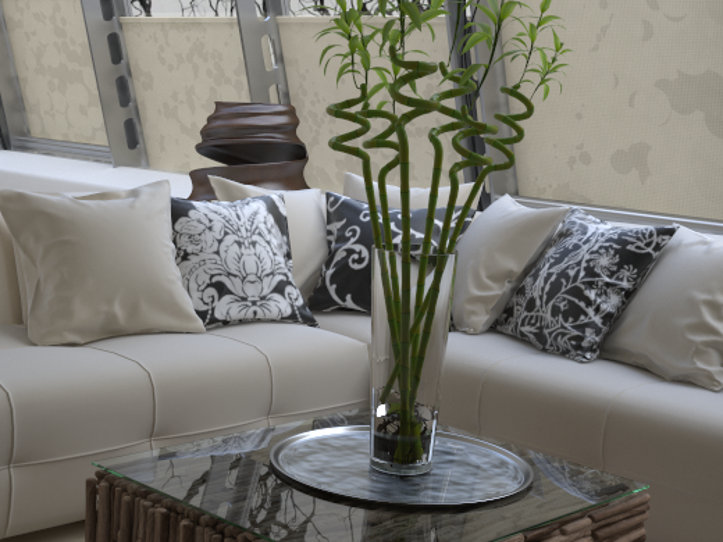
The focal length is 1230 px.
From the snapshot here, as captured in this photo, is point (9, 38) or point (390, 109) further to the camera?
point (9, 38)

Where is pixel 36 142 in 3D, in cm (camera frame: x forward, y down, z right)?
(920, -97, -244)

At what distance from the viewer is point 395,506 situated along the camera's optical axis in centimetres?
265

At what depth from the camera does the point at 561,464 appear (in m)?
3.04

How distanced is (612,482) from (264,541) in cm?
90

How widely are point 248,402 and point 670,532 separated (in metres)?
1.30

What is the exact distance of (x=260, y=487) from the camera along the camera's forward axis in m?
2.72

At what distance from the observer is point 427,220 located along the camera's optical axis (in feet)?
9.63

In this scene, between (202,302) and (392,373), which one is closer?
(392,373)

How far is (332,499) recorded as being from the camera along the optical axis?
267cm

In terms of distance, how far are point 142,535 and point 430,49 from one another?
4.14 meters

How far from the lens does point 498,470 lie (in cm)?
296

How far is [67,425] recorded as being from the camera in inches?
132

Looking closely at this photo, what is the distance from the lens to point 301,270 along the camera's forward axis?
15.1 ft

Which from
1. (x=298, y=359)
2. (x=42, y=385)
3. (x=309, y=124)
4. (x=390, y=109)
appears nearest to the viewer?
(x=42, y=385)

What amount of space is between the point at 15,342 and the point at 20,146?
5.94 meters

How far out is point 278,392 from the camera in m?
3.93

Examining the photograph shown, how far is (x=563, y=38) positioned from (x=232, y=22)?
2.38 m

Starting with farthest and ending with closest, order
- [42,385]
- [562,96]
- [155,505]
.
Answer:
[562,96], [42,385], [155,505]

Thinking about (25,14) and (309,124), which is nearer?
(309,124)

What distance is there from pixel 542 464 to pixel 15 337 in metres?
1.74

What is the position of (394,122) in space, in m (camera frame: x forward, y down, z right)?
(2.92, -0.35, 0.08)

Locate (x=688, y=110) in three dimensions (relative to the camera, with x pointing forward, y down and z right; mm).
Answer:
(5453, -713, 1452)
